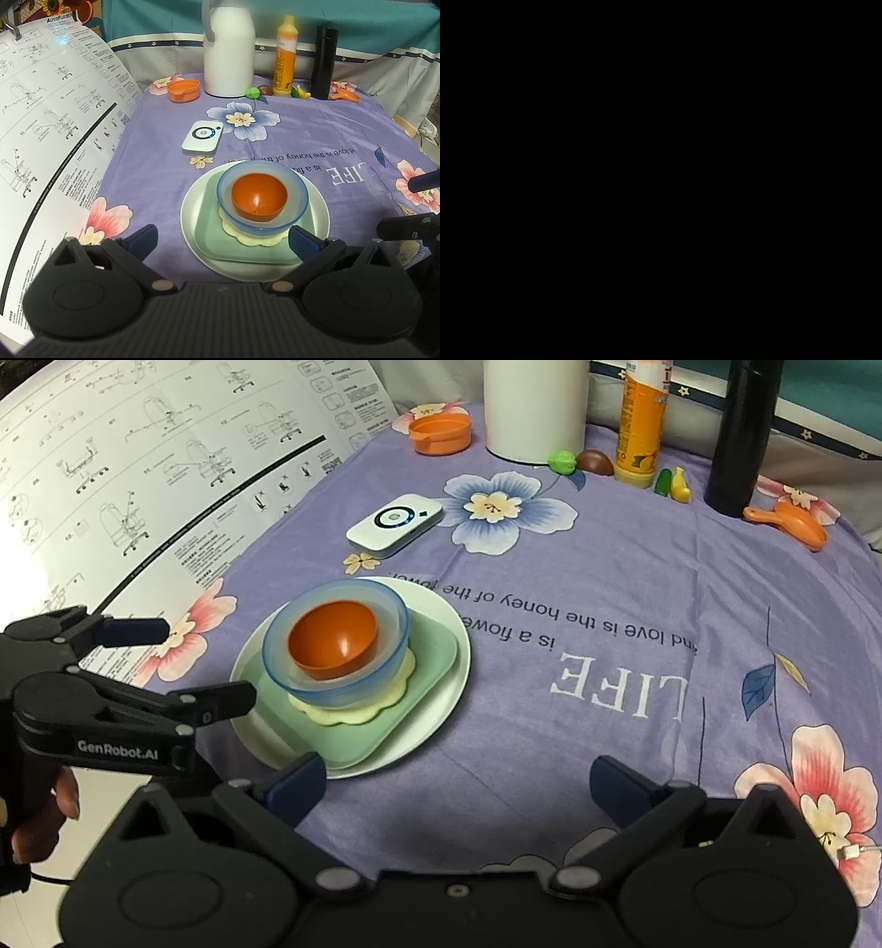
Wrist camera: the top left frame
Looking through the camera, the white round plate seen at (190, 228) is about 9 inches away.
As far as I can tell, the spot at pixel (97, 71) is 18 inches from the camera.
The estimated depth of the orange bowl seen at (258, 197) from the camera is 10 inches.
The camera sees the yellow bottle seen at (284, 60) at a depth of 18 inches.
From the black flask seen at (324, 63) to the white round plate seen at (190, 228) it is 22 inches.
